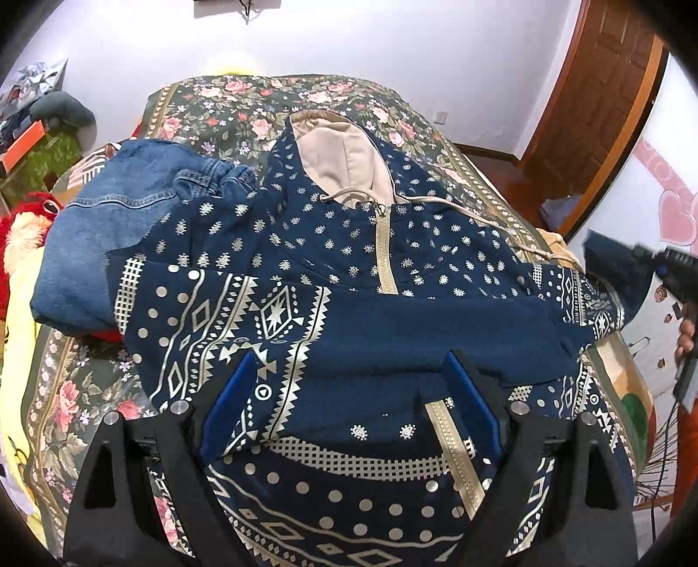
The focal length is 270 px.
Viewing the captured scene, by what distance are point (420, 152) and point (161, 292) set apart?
52.1cm

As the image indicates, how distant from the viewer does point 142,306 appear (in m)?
0.151

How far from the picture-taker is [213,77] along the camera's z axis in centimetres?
45.5

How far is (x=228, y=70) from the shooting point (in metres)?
0.908

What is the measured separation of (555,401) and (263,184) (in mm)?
346

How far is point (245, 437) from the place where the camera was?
0.144 metres

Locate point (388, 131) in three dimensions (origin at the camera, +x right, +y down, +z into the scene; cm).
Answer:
(7.8, -30.2, 47.9)

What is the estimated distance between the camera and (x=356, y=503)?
0.115 m

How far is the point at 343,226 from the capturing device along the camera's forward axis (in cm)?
28.1

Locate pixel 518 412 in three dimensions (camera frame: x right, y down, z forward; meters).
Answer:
(0.052, 0.041, 0.063)

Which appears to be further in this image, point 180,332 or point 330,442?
point 180,332

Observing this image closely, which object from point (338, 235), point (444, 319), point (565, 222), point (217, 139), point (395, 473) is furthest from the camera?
point (565, 222)

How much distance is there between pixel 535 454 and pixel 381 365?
13.4 cm

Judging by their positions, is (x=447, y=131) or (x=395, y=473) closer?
(x=395, y=473)

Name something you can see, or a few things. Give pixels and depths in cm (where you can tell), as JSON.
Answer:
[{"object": "navy hooded jacket", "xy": [349, 262], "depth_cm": 26.5}, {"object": "floral bed cover", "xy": [262, 109], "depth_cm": 46.7}, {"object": "red plush toy", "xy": [26, 218]}, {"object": "wooden door", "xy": [602, 96]}, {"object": "raised cuff", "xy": [611, 257]}]

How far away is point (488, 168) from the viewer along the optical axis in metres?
1.653

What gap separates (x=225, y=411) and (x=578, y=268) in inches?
19.35

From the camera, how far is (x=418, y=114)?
0.620 metres
